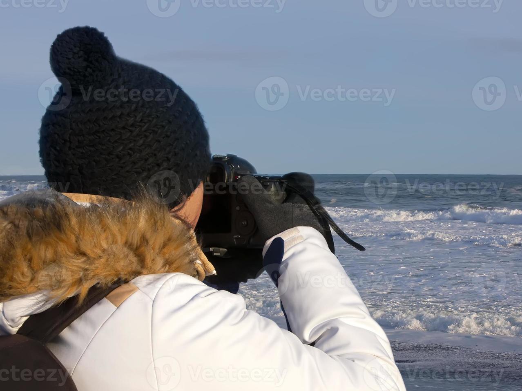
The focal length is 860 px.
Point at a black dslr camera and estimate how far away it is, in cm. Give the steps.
Position in the image: (239, 221)
Edges: (197, 235), (313, 193)
Apparent size = √((313 − 197)² + (235 − 193)²) = 123 px
Actual size ≈ 20.3 cm
Depth = focal length × actual size ÷ apparent size = 860 × 20.3 ÷ 123 = 141.9 cm
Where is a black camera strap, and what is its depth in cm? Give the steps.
Position in the image: (323, 214)
Edges: (289, 182), (360, 250)
Apparent size = √((360 − 289)² + (250 − 182)²) = 98 px
Actual size ≈ 15.0 cm
Depth = focal length × actual size ÷ apparent size = 860 × 15.0 ÷ 98 = 131.6 cm
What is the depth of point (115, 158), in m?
1.133
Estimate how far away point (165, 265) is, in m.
1.021
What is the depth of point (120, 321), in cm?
96.3
